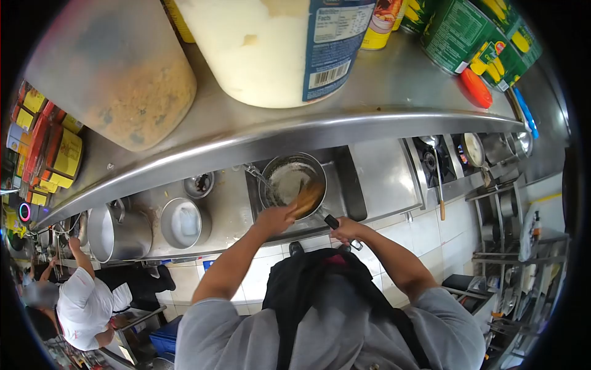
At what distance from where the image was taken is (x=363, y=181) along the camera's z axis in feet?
2.43

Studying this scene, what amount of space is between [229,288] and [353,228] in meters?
0.39

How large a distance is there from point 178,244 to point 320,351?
0.66 meters

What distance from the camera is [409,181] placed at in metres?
0.73

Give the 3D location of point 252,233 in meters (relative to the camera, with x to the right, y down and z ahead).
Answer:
(-0.104, 0.124, 0.525)

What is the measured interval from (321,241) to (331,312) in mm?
1164

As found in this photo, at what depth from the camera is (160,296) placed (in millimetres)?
1240

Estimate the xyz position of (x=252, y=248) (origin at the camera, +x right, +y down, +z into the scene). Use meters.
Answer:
(-0.100, 0.159, 0.496)

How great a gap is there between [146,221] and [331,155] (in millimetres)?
987

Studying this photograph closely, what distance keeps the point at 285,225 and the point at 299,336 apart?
0.40 m

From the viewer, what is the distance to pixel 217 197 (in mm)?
729

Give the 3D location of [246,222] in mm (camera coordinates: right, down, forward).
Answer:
(-164, 125, 722)

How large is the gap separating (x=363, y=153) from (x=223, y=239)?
681 millimetres

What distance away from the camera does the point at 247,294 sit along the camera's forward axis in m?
1.34

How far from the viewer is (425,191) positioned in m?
0.77

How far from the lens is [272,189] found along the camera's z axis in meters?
0.80

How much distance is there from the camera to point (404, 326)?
192mm

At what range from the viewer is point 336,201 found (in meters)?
0.99
